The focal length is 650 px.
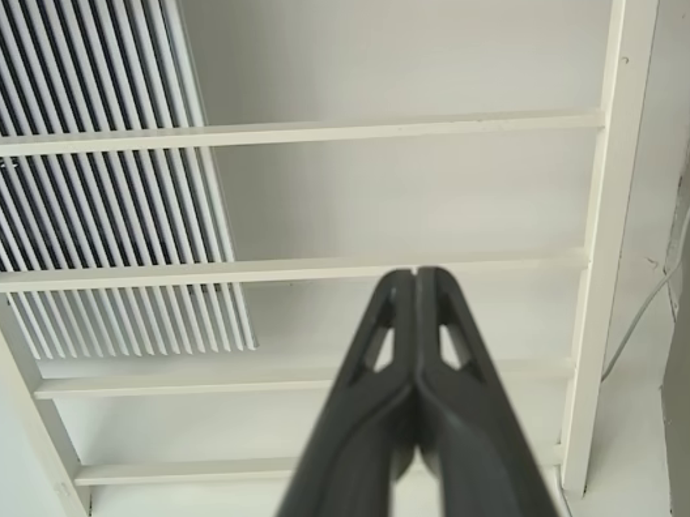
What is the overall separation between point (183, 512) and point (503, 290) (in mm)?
675

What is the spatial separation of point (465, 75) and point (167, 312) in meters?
0.58

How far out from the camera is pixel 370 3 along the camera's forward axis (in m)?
0.90

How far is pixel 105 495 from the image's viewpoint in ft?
3.81

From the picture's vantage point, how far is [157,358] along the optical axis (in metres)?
1.08

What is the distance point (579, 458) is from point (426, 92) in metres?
0.63

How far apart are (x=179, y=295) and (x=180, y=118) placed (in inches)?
11.04

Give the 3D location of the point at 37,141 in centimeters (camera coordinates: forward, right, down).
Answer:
(80.3, -37.5, -14.4)

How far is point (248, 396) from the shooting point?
1146mm

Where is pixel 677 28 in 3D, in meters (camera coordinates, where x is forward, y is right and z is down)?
(0.849, 0.468, -0.324)

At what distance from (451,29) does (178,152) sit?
42.6cm

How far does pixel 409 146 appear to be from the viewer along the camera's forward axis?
1.01 m

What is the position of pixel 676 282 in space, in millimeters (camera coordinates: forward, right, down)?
(976, 527, 39)

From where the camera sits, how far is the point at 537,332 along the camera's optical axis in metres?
1.14

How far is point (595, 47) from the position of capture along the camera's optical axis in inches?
35.57

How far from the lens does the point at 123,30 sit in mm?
776

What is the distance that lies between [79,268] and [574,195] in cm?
77.6

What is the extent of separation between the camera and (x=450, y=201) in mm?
1055
